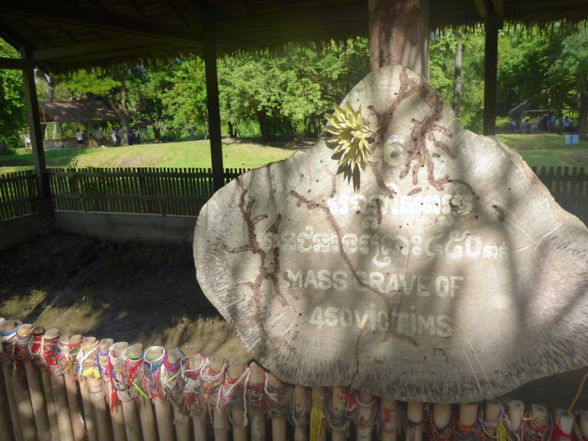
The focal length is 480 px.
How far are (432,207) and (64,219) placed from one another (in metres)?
8.67

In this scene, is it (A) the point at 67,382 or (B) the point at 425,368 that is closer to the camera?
(B) the point at 425,368

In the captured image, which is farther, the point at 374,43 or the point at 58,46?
the point at 58,46

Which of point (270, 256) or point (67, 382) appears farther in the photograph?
point (67, 382)

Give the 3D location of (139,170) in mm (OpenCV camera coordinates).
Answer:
(-2759, -899, 8555)

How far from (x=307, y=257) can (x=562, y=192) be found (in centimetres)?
573

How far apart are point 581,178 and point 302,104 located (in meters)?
15.7

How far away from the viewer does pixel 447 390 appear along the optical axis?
182 cm

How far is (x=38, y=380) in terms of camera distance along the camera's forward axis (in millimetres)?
2781

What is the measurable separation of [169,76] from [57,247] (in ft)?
62.9

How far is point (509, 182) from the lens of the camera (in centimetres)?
181

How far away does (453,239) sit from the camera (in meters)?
1.89

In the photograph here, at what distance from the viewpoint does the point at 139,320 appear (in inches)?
224

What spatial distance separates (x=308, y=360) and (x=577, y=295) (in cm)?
105

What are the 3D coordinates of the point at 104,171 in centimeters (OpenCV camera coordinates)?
(-349, -89, 878)

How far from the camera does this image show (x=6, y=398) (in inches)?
117

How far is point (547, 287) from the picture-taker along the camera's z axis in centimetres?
174

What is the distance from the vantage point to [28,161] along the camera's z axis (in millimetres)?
22594

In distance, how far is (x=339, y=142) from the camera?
1.99 meters

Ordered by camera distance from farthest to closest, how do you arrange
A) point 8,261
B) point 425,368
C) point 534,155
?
point 534,155, point 8,261, point 425,368

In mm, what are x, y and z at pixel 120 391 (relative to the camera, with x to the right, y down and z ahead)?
(-902, 887, 2482)

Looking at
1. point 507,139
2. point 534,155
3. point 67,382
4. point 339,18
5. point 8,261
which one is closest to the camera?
point 67,382

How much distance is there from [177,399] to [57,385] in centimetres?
80
